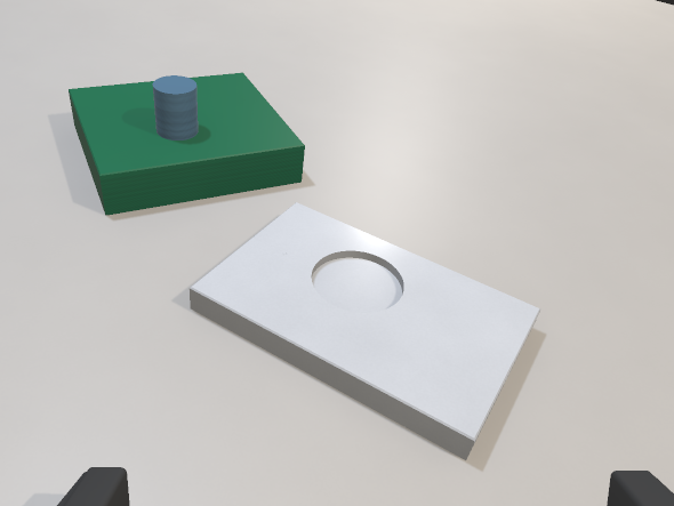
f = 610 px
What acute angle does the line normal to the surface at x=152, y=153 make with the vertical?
0°
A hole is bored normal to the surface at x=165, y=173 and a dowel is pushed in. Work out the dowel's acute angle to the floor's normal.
90°
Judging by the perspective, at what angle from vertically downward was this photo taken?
52°
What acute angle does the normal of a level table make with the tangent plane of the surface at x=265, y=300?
90°
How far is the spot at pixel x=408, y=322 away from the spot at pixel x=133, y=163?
5 inches
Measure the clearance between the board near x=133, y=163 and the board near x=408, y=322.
1 inch
